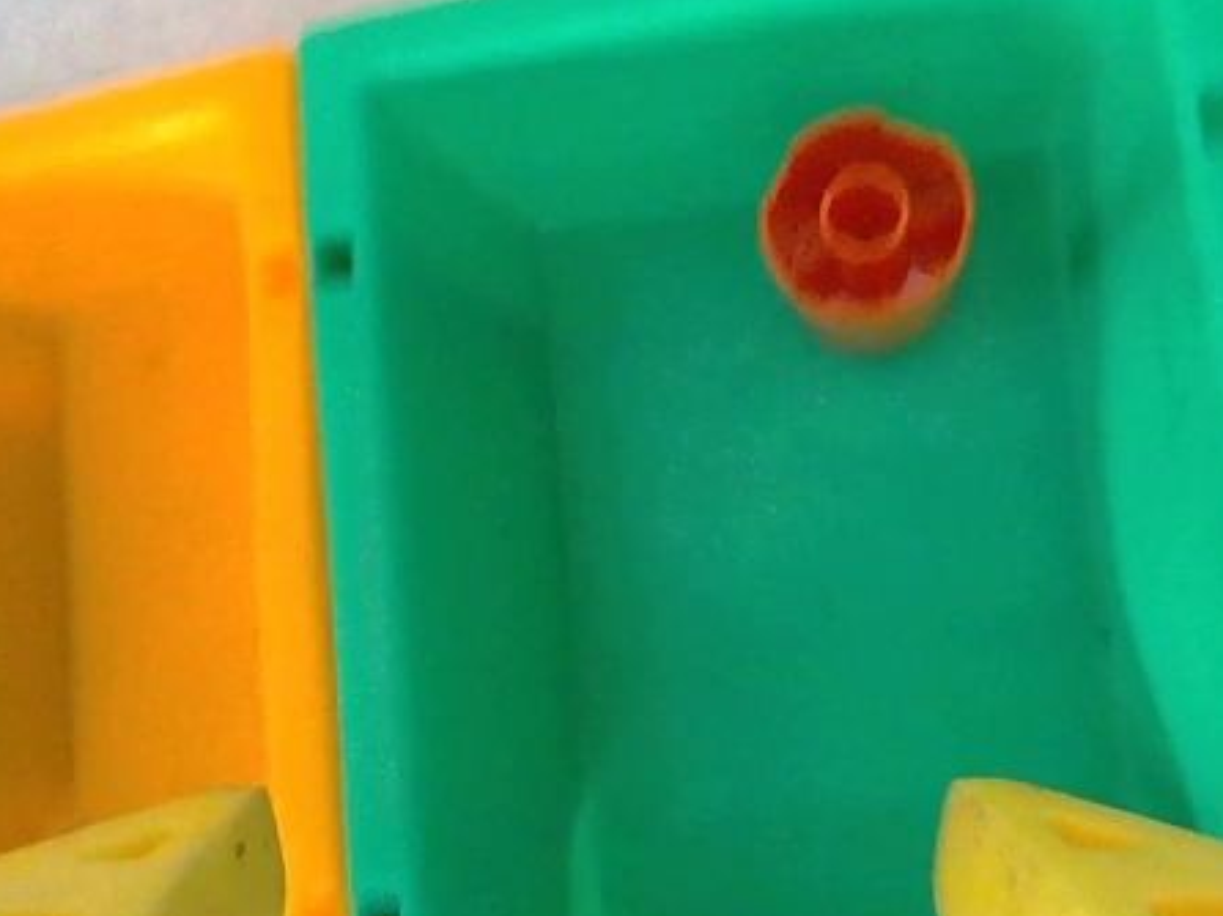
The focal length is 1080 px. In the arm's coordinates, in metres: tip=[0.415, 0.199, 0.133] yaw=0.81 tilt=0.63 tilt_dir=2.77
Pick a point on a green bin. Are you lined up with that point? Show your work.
Green bin: pixel (1218, 459)
Where the gripper would land if lowered vertically: (764, 687)
Gap right in the picture ≈ 0.061 m
Gap up in the picture ≈ 0.035 m
Picture right, in the arm's axes = (cos(yaw), sin(yaw)) = (cos(0.81), sin(0.81)) = (0.689, 0.724)
Picture up, in the arm's axes = (-sin(yaw), cos(yaw)) = (-0.724, 0.689)
Move = gap right · picture right + gap up · picture up = 0.061 · (0.689, 0.724) + 0.035 · (-0.724, 0.689) = (0.017, 0.068) m
New position = tip + move = (0.415, 0.199) + (0.017, 0.068) = (0.432, 0.267) m
Length of the move = √(0.017² + 0.068²) = 0.070 m
Lined up (within 0.02 m)? 0.070 ≥ 0.02, so no
